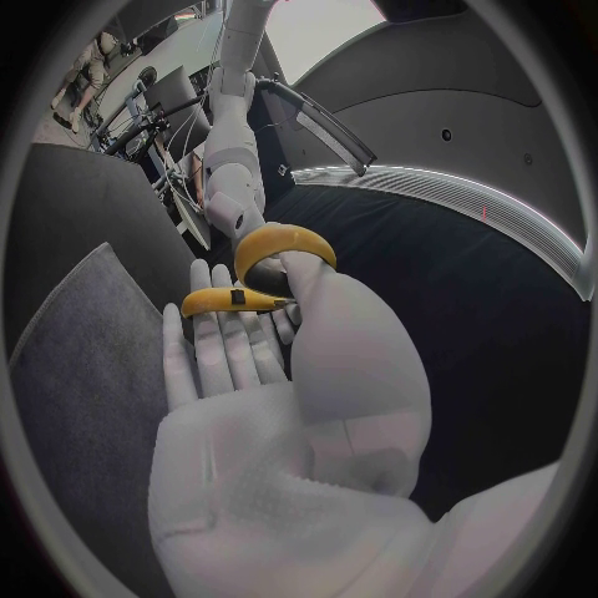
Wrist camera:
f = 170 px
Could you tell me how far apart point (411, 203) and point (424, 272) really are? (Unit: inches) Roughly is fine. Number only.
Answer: 27
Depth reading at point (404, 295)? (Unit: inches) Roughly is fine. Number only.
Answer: 31
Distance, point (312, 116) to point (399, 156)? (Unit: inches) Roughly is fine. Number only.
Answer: 40
